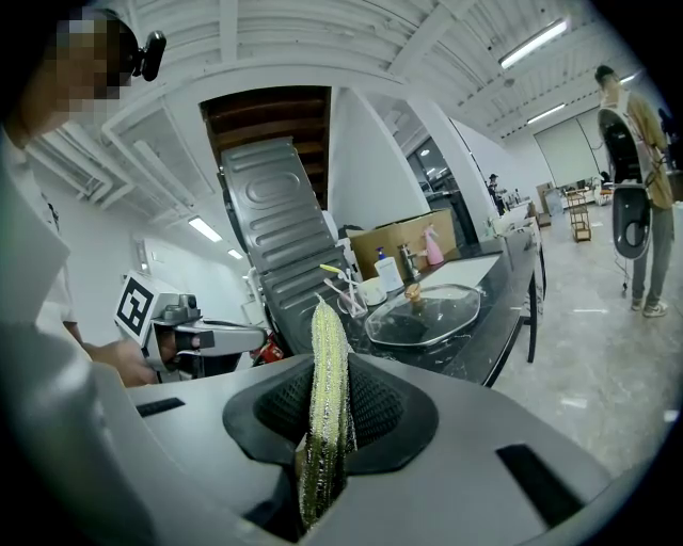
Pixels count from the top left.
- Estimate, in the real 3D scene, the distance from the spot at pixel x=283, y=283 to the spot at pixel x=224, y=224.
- approx. 2.910 meters
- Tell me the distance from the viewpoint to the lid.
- approx. 0.357 meters
